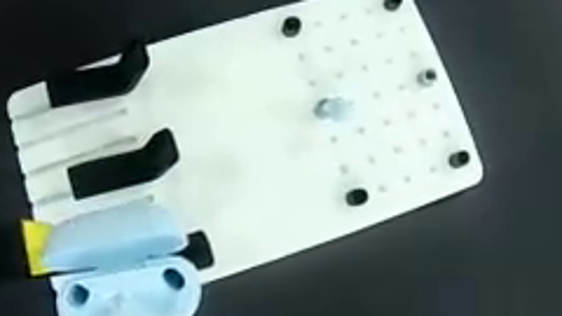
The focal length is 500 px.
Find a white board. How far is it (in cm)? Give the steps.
Position in the image: (265, 172)
Edge pixels: (204, 30), (280, 256)
Size in pixels = sqrt((280 - 204)^2 + (256 - 30)^2) = 238 px
Real size: about 15.7 cm
Distance = focal length * real size / size in pixels = 500 * 15.7 / 238 = 33.0 cm
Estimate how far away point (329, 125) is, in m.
0.31
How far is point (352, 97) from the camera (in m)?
0.32
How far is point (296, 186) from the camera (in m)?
0.31
